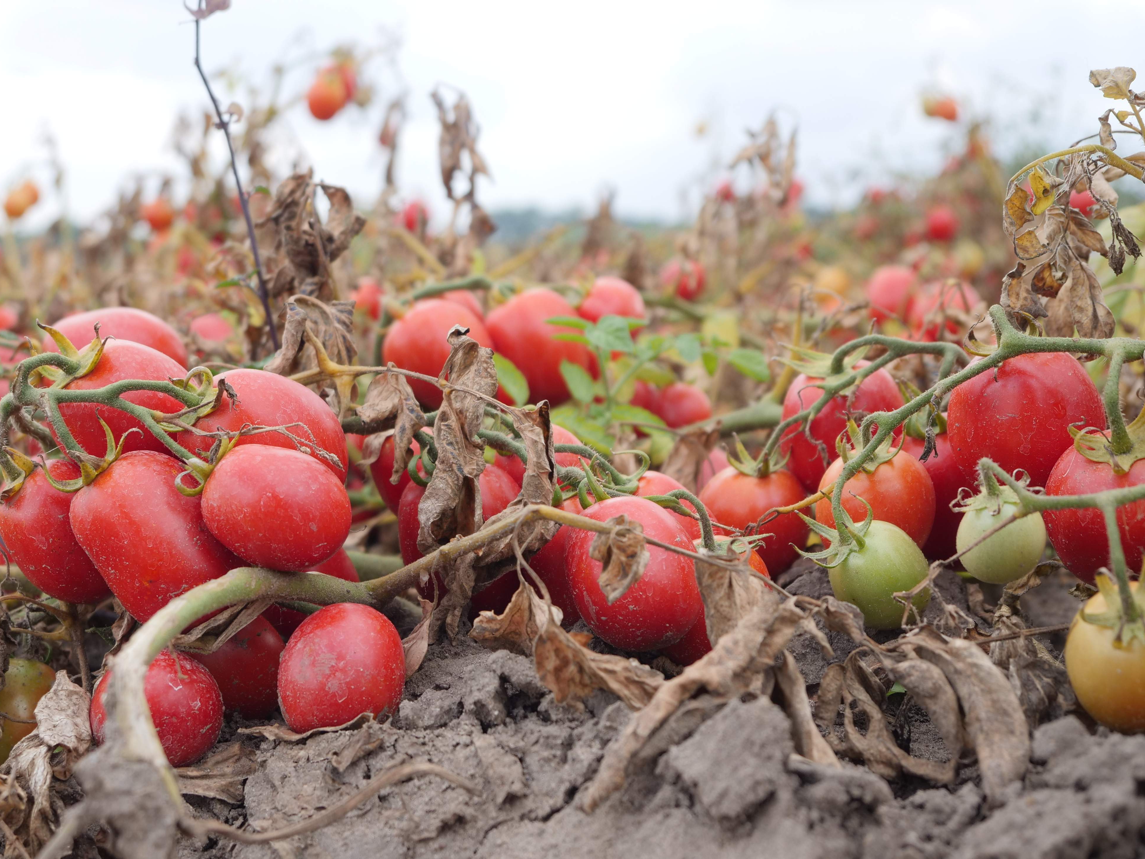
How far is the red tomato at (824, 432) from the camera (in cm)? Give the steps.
Endpoints: (789, 467), (886, 371)
Actual size: about 5.8 cm
Size in the image = sqrt((886 - 789)^2 + (467 - 371)^2) = 136 px
Focal length: about 1440 px
Distance from the camera = focal length * actual size / size in the image = 1440 * 5.8 / 136 = 61.4 cm
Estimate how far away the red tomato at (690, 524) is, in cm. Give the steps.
Endpoints: (637, 480), (700, 530)
Actual size: about 3.1 cm
Size in the image = sqrt((700 - 637)^2 + (530 - 480)^2) = 80 px
Distance from the camera = focal length * actual size / size in the image = 1440 * 3.1 / 80 = 55.8 cm
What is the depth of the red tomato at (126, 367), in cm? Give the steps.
Endpoints: (60, 404), (184, 404)
Actual size: about 4.4 cm
Size in the image = 184 - 60 = 124 px
Distance from the camera = focal length * actual size / size in the image = 1440 * 4.4 / 124 = 51.1 cm
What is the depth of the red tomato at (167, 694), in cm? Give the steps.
Endpoints: (89, 709), (223, 709)
Actual size: about 4.6 cm
Size in the image = 223 - 89 = 134 px
Distance from the camera = focal length * actual size / size in the image = 1440 * 4.6 / 134 = 49.4 cm
